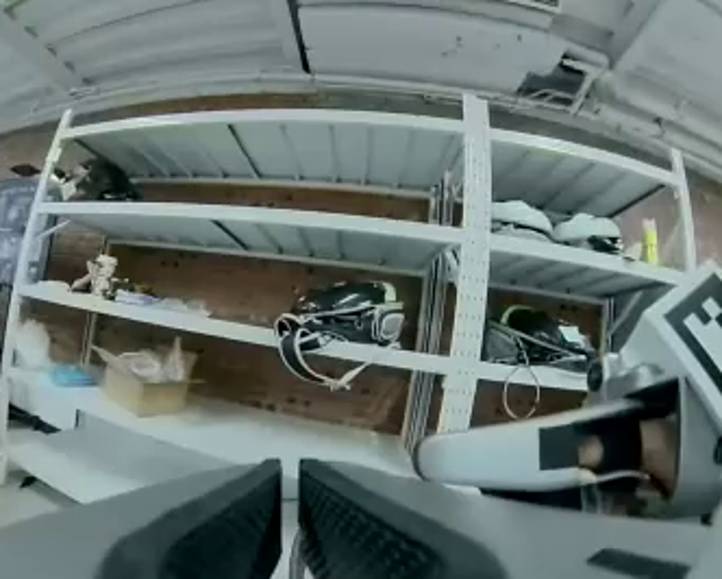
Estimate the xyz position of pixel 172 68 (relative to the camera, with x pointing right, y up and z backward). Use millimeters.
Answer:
(-1401, 1800, -2011)

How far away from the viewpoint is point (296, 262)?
175.2cm

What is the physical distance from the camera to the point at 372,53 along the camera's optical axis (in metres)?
1.614

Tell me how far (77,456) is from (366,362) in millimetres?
1617

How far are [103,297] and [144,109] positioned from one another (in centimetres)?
172.2

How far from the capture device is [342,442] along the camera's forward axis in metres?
1.349

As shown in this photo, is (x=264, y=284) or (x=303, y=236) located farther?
(x=264, y=284)

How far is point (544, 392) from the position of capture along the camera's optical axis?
1.708m

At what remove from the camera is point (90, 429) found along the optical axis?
1519 mm

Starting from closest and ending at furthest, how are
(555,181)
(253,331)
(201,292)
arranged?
(253,331) → (555,181) → (201,292)

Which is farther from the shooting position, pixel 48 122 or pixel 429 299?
pixel 48 122

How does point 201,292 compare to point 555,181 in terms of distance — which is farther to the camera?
point 201,292

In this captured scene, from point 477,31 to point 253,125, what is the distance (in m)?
1.218

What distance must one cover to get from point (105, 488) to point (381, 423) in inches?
55.29

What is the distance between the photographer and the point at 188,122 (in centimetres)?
118.4

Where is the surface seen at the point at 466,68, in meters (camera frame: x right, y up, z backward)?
(0.639, 1.223, -1.660)

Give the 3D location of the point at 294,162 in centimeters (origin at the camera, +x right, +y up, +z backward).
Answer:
(-31.7, 65.0, -156.5)

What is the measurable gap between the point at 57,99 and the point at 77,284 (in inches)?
85.63

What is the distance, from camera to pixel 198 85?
5.914 ft

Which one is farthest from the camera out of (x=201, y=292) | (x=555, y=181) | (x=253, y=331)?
(x=201, y=292)

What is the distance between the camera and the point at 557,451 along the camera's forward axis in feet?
0.449

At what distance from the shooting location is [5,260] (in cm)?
123.6

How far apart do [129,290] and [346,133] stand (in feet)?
3.876
